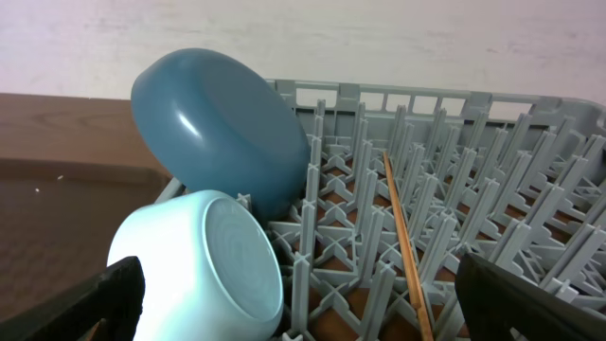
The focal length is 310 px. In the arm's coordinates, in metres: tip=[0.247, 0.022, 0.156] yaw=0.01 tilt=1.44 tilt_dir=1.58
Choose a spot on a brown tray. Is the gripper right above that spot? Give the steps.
Brown tray: pixel (68, 202)
Spot straight below the gripper: below the image
Gap right in the image ≈ -0.277 m
Gap up in the image ≈ 0.223 m
Image right, in the arm's axes = (cos(yaw), sin(yaw)) = (cos(0.01), sin(0.01)) = (1.000, 0.010)
Image up, in the arm's axes = (-sin(yaw), cos(yaw)) = (-0.010, 1.000)
Move = gap right * image right + gap up * image up = -0.277 * (1.000, 0.010) + 0.223 * (-0.010, 1.000) = (-0.279, 0.220) m
Goal = tip + move = (0.247, 0.022) + (-0.279, 0.220) = (-0.032, 0.242) m
Length of the move = sqrt((-0.279)^2 + 0.220^2) = 0.355 m
Lined up (within 0.02 m)? 0.355 >= 0.02, so no
